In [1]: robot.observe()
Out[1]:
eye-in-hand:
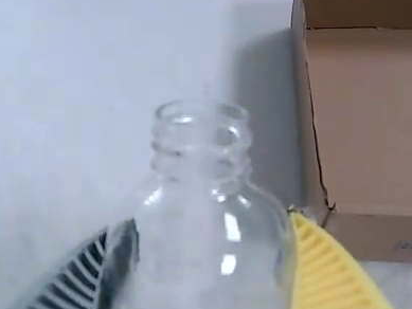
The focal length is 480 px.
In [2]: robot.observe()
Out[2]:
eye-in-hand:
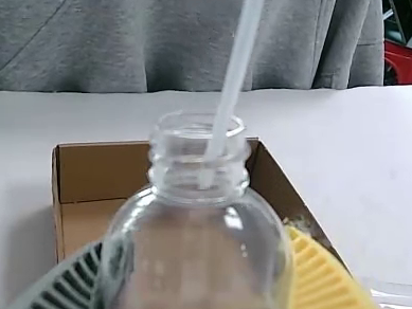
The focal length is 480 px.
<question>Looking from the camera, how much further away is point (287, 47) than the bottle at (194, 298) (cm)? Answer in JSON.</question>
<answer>{"result_cm": 43.5}</answer>
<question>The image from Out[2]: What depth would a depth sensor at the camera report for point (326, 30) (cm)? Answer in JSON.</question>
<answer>{"result_cm": 53.6}</answer>
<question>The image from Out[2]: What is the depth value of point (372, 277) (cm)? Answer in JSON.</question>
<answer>{"result_cm": 33.3}</answer>
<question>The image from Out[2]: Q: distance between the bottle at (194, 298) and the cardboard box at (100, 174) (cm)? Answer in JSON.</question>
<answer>{"result_cm": 27.4}</answer>
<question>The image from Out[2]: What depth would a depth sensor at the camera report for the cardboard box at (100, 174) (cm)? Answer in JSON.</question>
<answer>{"result_cm": 36.1}</answer>
